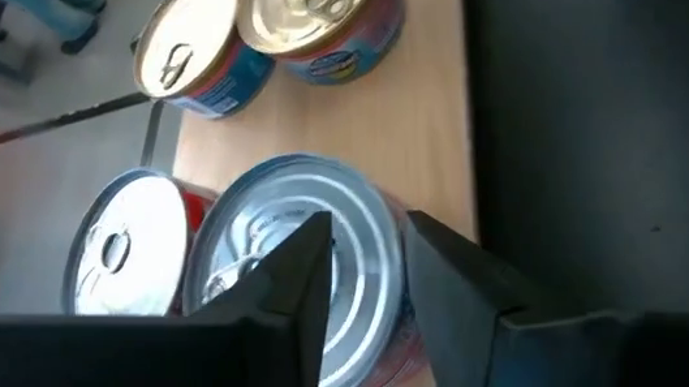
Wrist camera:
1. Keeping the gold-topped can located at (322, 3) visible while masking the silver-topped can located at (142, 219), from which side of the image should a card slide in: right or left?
left
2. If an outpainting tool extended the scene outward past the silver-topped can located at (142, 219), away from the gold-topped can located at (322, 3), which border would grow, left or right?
left
